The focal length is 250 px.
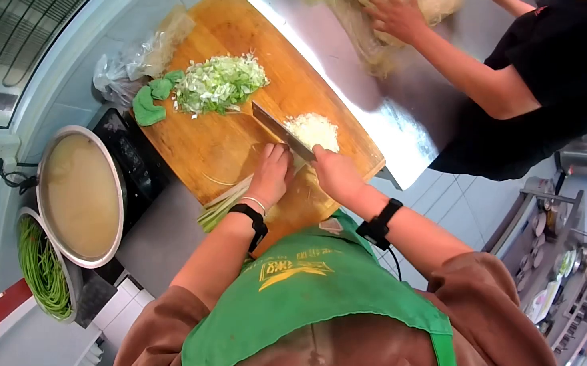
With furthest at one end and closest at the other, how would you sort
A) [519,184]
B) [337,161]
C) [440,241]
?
[519,184] → [337,161] → [440,241]

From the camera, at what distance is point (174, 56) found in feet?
1.711

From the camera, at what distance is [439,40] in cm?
37.0

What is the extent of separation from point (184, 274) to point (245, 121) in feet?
1.245

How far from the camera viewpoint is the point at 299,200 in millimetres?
602

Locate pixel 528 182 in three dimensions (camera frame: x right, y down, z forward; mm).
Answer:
(2328, -1, 1597)

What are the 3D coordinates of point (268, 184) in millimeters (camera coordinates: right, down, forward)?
(-51, 3, 507)

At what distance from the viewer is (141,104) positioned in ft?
1.622

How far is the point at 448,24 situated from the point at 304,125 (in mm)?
768

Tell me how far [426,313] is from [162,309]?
0.273 metres

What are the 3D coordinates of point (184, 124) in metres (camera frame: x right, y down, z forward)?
(-0.269, -0.143, 0.552)

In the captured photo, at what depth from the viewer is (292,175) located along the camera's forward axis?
0.596 meters

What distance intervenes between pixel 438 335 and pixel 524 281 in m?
2.620

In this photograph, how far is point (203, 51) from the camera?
0.530m

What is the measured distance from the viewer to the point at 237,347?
0.153 metres

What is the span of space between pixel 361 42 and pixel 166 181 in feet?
2.066

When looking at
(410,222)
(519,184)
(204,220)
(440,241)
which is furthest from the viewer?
(519,184)

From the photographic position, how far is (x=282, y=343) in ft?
0.538

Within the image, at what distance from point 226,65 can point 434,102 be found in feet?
1.930

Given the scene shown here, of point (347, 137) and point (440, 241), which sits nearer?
point (440, 241)

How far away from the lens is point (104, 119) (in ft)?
1.601

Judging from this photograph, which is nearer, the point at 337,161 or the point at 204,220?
the point at 337,161
